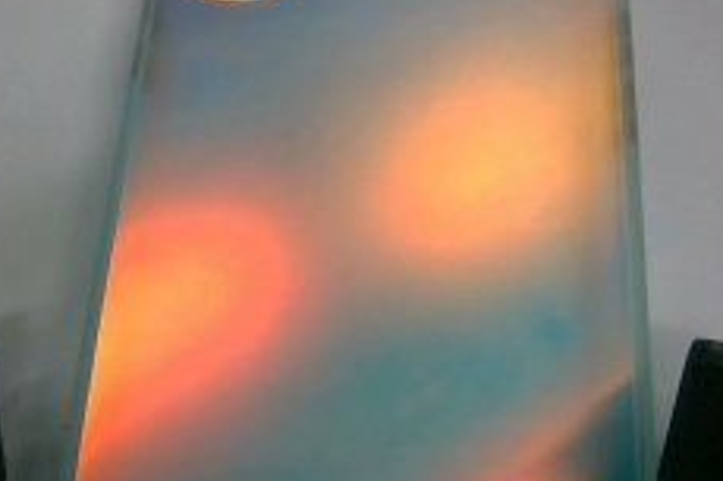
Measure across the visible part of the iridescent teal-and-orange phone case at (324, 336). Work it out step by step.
Real size ~ 8.4 cm
Opposite edges: (64, 336), (645, 336)
Size in the image = 645 - 64 = 581 px
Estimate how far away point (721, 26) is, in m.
0.113
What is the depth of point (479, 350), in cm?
9.0
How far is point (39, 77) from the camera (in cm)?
11.0
